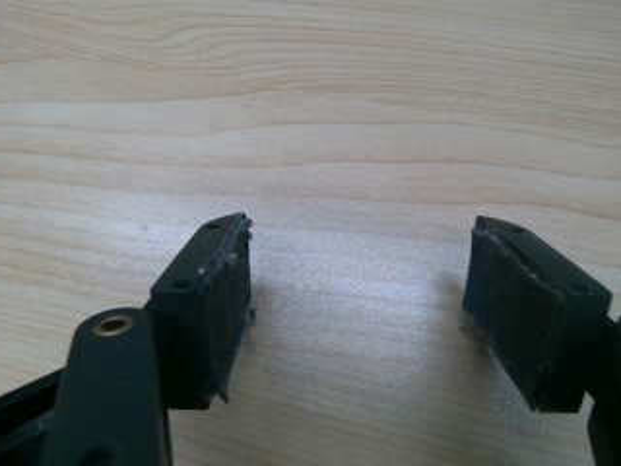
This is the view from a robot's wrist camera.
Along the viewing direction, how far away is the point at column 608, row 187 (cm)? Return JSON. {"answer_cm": 12.3}
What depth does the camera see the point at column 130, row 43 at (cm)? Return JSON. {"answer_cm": 15.8}
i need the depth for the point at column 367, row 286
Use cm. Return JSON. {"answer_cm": 10.9}
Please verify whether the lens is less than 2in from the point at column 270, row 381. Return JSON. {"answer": false}
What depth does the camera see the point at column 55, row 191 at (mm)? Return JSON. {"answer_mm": 126}
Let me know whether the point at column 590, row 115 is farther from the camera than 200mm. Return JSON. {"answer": false}
